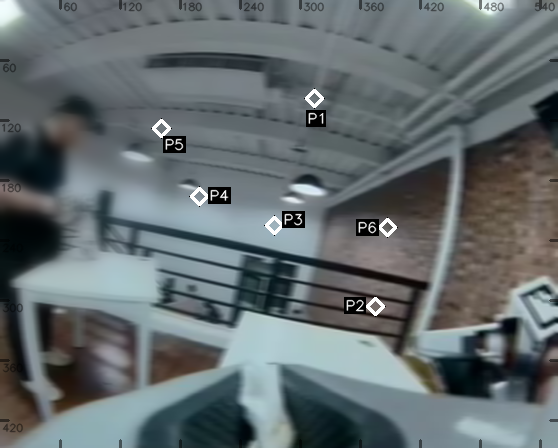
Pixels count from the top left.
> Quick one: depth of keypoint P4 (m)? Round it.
Approx. 5.9 meters.
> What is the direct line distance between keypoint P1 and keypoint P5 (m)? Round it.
Approx. 3.6 meters.
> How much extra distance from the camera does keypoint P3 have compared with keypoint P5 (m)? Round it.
Approx. 1.8 meters.
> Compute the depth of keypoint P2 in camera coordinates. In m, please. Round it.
Approx. 2.9 meters.
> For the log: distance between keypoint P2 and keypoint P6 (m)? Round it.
Approx. 1.2 meters.
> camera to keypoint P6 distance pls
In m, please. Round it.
Approx. 3.1 meters.
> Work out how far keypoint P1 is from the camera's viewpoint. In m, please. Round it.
Approx. 2.2 meters.
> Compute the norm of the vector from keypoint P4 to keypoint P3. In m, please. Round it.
Approx. 2.3 meters.
